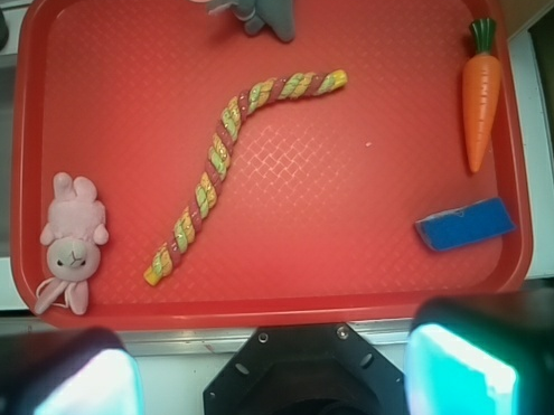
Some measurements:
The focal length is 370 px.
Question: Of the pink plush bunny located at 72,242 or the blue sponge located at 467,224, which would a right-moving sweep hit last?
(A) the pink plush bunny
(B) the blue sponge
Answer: B

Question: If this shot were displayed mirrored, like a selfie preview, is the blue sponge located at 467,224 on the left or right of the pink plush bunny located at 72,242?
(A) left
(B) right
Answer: A

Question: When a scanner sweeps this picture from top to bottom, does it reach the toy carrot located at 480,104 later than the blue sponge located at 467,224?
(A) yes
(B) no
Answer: B

